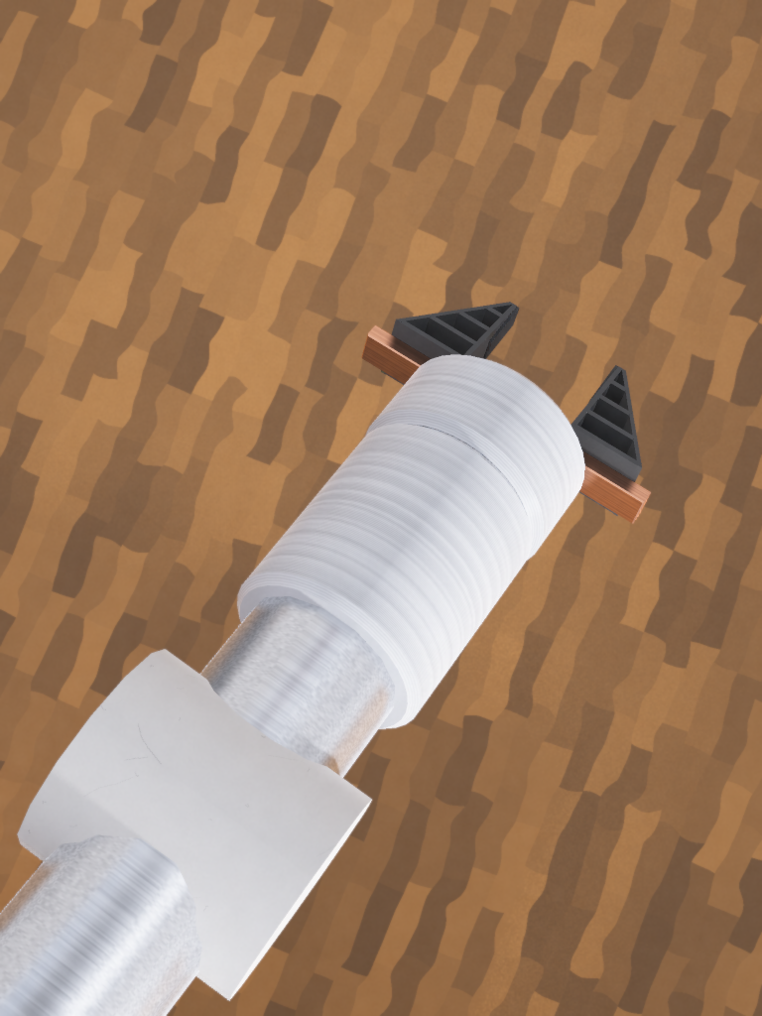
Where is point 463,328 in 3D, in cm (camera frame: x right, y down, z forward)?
(3.0, -6.5, 67.6)

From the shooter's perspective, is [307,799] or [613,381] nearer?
[307,799]

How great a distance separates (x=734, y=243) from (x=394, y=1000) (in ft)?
2.28

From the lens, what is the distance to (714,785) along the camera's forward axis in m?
1.51

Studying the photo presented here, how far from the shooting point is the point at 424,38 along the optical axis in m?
1.63

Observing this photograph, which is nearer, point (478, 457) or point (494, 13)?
point (478, 457)

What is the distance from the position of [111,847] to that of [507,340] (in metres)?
1.10

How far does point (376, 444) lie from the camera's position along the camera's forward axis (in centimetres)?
61.6

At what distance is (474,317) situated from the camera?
2.232 feet

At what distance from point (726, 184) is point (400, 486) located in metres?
1.09

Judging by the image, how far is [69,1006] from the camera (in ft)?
1.63

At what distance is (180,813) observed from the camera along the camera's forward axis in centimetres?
52.3

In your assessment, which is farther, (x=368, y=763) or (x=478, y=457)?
(x=368, y=763)

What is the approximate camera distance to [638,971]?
1.48 meters

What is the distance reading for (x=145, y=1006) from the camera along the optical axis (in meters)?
0.51

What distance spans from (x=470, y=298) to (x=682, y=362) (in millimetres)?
188

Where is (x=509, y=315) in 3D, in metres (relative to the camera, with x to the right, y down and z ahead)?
(0.047, -0.071, 0.681)

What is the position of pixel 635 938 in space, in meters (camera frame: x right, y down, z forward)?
(0.204, 0.345, 1.486)

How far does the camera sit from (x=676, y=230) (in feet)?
5.24

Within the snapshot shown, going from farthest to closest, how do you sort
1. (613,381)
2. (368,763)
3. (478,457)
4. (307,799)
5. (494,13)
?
(494,13) > (368,763) > (613,381) > (478,457) > (307,799)

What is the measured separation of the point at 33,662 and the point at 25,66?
0.52m

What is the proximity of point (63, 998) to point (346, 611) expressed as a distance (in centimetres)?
14.4

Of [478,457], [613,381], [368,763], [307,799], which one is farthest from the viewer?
[368,763]
